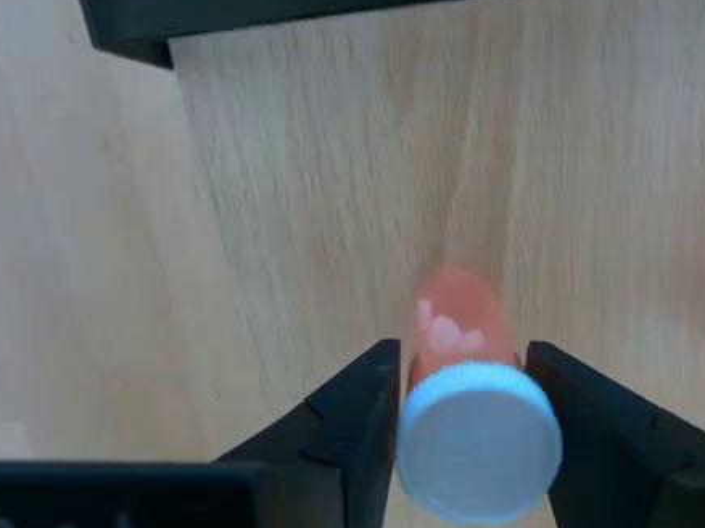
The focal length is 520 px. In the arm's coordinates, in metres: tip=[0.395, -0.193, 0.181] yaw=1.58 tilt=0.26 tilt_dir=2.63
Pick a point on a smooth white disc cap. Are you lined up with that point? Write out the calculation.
Smooth white disc cap: pixel (475, 438)
Where the gripper would land: (466, 363)
Gap right in the picture ≈ -0.005 m
Gap up in the picture ≈ -0.004 m
Picture right, in the arm's axes = (cos(yaw), sin(yaw)) = (cos(1.58), sin(1.58)) = (-0.009, 1.000)
Picture up, in the arm's axes = (-sin(yaw), cos(yaw)) = (-1.000, -0.009)
Move = gap right × picture right + gap up × picture up = -0.005 × (-0.009, 1.000) + (-0.004) × (-1.000, -0.009) = (0.004, -0.005) m
New position = tip + move = (0.395, -0.193) + (0.004, -0.005) = (0.399, -0.198) m
Length of the move = √(0.004² + (-0.005)²) = 0.006 m
Lined up (within 0.02 m)? 0.006 < 0.02, so yes
